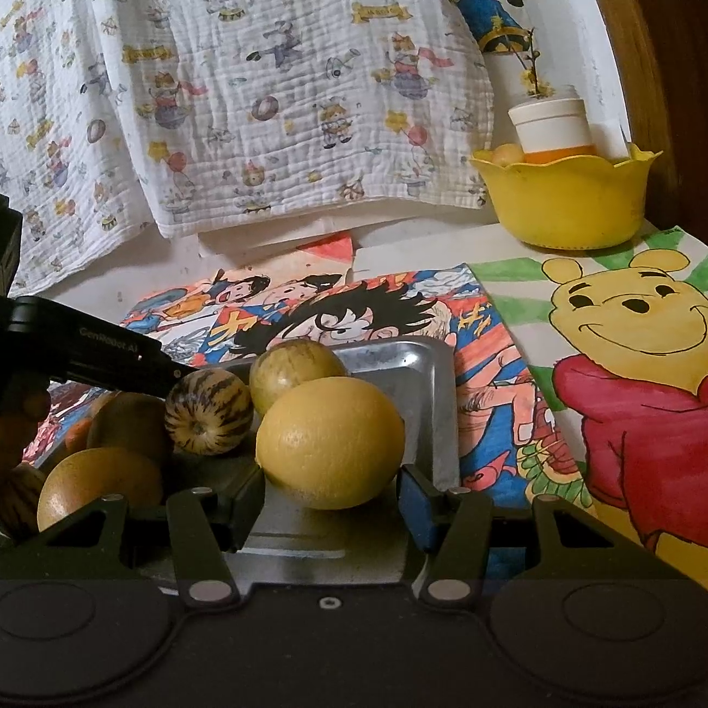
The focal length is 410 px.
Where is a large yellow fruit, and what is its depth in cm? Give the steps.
Position in the image: (330, 441)
Edges: (289, 495), (376, 387)
Size in pixels = √((376 - 289)² + (495 - 387)²) = 139 px
Actual size ≈ 5.3 cm
Distance = focal length · actual size / size in pixels = 410 · 5.3 / 139 = 15.6 cm
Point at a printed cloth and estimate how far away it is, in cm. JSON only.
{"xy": [112, 116], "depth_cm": 44.0}
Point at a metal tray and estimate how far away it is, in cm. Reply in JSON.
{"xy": [293, 544], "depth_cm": 16.2}
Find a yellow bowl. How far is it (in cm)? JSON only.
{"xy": [581, 202], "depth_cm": 28.5}
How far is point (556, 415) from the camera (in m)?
0.175
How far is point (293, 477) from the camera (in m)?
0.146
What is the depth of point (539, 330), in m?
0.246
